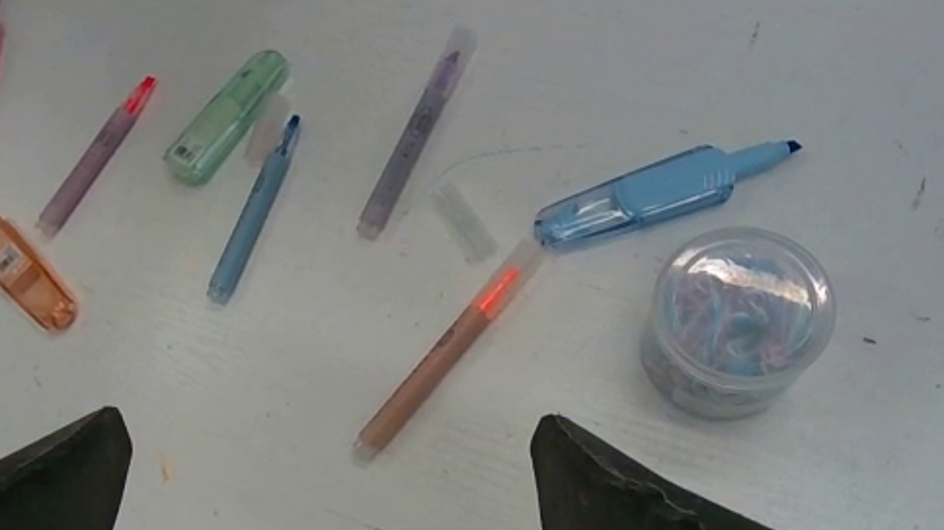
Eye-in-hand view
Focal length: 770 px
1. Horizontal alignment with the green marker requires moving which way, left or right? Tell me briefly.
Going by the photo, left.
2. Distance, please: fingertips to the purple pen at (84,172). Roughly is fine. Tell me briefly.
Looks like 325 millimetres.
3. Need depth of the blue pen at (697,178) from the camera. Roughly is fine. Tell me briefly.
The blue pen at (697,178) sits about 326 millimetres away.
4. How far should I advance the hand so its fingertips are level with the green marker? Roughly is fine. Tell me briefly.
244 millimetres ahead.
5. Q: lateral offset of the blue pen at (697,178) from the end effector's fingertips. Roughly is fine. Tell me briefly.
Roughly 149 millimetres right.
